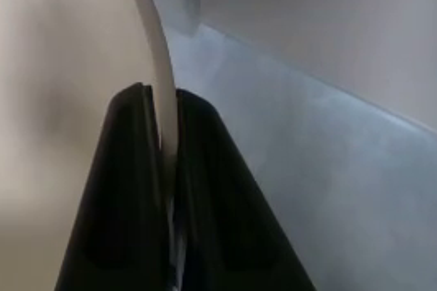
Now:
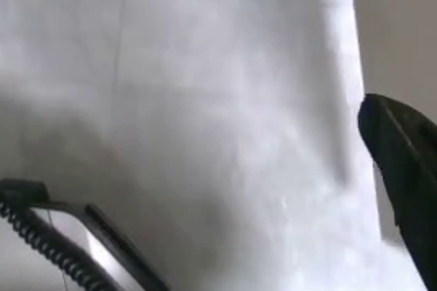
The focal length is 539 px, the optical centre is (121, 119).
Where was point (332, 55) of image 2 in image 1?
out of view
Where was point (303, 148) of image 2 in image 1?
out of view
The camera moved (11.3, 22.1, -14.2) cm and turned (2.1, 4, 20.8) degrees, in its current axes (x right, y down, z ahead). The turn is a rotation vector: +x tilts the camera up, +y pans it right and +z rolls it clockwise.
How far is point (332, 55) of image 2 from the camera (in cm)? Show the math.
In image 1: out of view, so can't triangulate
Estimated depth ≈ 70.6 cm
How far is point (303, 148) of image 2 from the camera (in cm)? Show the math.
In image 1: out of view, so can't triangulate
Estimated depth ≈ 71.3 cm
